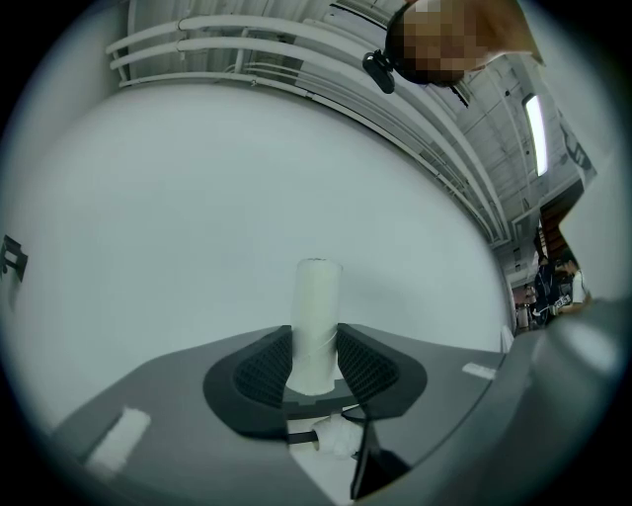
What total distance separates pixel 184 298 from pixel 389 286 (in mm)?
498

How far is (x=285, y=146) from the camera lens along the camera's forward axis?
0.508m

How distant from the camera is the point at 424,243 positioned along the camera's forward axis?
612 millimetres

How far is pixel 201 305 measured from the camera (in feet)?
0.714

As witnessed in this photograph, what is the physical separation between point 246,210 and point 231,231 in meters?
0.068

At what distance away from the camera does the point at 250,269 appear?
0.280 metres

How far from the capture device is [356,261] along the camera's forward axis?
1.310ft

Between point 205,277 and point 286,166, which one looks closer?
point 205,277

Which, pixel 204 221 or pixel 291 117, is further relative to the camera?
pixel 291 117

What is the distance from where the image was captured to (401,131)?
0.969 meters

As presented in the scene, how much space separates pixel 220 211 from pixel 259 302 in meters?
0.221

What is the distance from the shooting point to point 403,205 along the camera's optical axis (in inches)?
26.43

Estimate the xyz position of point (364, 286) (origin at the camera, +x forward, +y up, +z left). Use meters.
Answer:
(0.377, -0.091, -0.128)

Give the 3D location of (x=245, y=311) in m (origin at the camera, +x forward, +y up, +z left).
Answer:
(0.246, -0.110, 0.129)

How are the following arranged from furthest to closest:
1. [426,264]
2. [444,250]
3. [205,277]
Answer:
[444,250] → [426,264] → [205,277]

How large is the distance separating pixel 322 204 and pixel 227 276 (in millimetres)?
325

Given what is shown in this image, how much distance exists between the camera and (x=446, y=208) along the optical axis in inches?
43.93

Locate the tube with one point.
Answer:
(316, 321)
